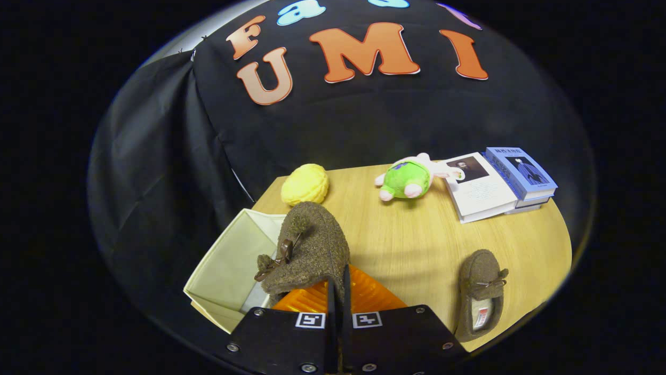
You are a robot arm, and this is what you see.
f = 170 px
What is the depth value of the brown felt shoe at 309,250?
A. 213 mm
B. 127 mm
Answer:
B.
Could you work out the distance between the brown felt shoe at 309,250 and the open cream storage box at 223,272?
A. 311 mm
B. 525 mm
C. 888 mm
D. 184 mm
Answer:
A.
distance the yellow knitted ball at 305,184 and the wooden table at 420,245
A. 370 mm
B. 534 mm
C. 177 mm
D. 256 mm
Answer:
A.
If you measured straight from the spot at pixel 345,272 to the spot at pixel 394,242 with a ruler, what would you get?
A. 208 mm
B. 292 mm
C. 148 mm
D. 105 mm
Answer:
B.
